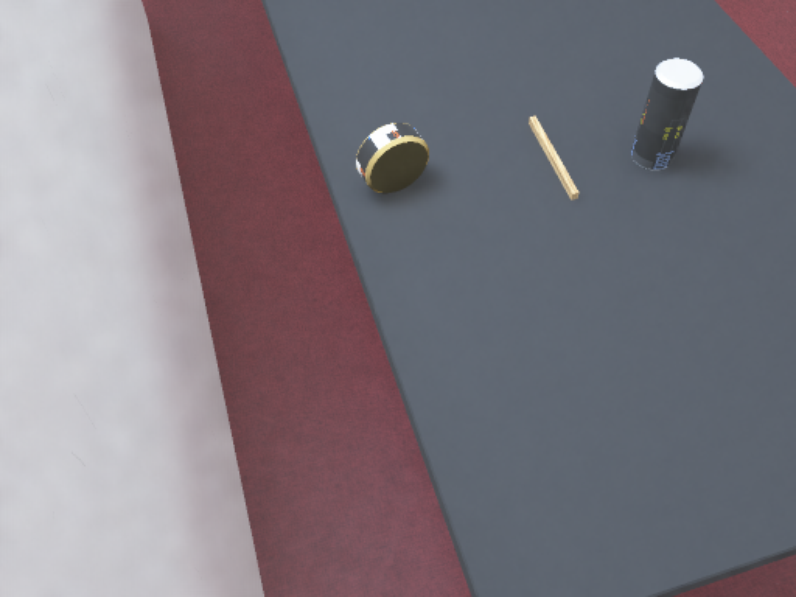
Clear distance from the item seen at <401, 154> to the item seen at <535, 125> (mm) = 159 mm
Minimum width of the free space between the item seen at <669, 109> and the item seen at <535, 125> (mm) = 91 mm
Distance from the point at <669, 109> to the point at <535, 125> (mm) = 178 mm
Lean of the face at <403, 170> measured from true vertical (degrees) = 0 deg
